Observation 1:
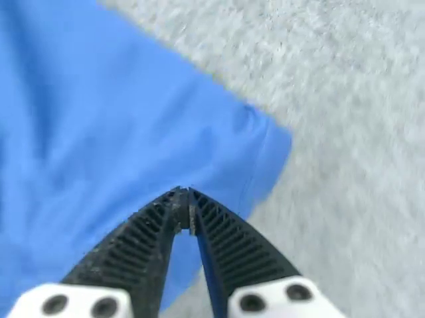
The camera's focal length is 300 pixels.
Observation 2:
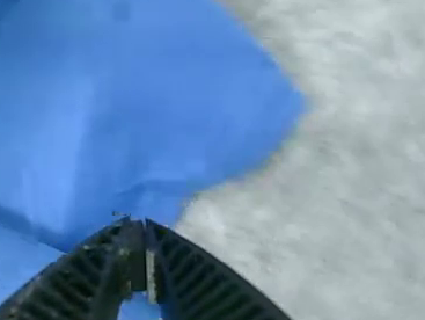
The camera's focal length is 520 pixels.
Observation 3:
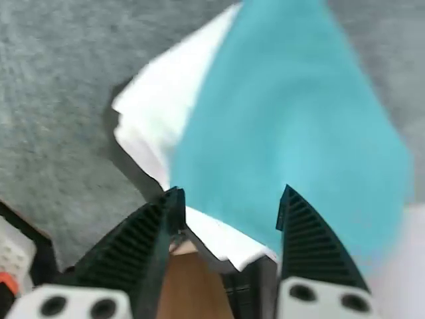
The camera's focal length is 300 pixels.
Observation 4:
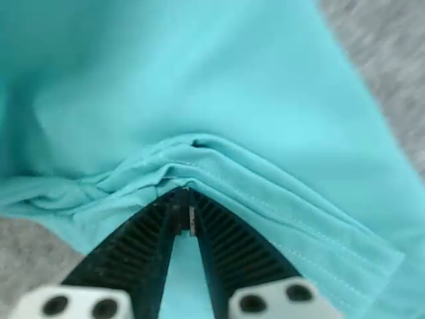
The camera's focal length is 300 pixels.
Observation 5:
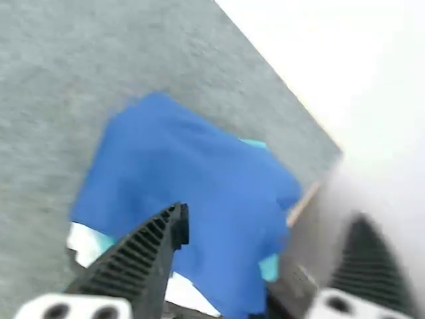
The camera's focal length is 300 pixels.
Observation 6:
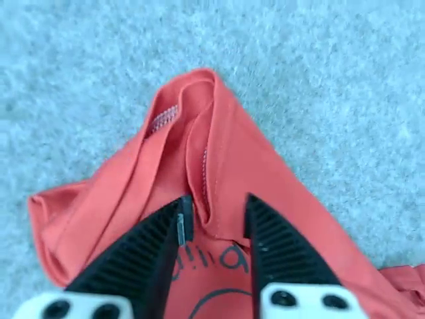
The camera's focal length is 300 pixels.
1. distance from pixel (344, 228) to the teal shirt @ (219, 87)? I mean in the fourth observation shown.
8.0 centimeters
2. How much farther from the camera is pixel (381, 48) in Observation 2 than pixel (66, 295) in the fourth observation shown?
12.2 centimeters
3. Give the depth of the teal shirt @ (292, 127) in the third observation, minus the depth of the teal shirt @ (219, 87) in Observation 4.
11.2 centimeters
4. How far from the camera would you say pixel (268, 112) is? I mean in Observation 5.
39.5 centimeters
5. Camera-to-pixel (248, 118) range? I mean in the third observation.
21.9 centimeters
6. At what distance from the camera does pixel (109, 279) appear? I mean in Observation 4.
8.3 centimeters
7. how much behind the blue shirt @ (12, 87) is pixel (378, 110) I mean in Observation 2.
3.1 centimeters
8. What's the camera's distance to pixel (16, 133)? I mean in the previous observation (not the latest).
28.6 centimeters
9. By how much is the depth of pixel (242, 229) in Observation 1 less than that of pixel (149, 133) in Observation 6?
3.2 centimeters
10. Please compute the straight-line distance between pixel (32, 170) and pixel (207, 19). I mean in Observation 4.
9.5 centimeters
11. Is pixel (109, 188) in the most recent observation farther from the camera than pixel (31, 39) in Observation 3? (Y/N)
N
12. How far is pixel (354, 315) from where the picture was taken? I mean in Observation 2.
22.6 centimeters
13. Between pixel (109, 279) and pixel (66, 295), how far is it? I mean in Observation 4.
1.2 centimeters
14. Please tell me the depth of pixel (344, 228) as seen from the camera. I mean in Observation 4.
12.9 centimeters
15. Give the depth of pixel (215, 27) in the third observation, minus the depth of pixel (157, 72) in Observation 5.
-15.3 centimeters
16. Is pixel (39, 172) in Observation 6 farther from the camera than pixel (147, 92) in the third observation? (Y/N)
N
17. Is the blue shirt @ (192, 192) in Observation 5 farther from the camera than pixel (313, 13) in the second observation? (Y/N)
Y
